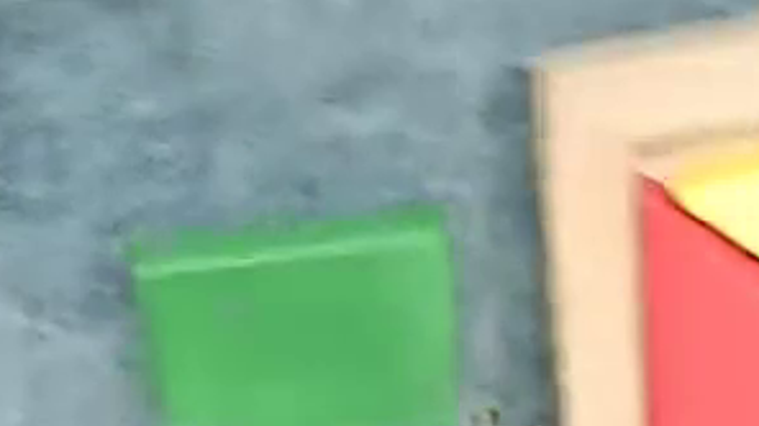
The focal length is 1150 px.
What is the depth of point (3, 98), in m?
0.128
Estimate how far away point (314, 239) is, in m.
0.129
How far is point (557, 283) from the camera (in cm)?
12.9
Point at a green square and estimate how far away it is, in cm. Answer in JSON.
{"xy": [296, 345], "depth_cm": 13.3}
